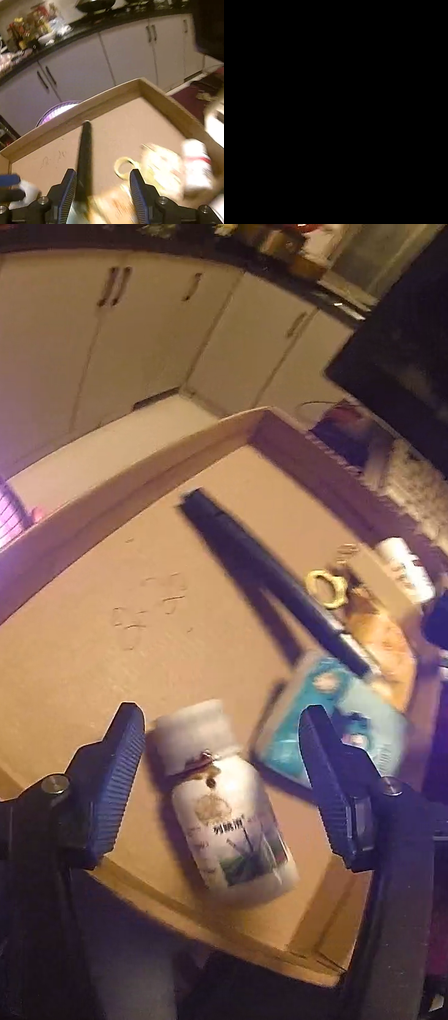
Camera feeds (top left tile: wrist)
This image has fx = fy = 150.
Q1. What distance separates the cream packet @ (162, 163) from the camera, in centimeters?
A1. 14.5 cm or so.

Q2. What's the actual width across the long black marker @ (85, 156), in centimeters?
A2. 2.0 cm, roughly.

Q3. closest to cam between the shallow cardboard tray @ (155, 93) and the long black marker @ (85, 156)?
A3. It's the long black marker.

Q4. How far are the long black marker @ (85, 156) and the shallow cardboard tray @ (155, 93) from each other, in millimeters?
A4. Just about 141 mm.

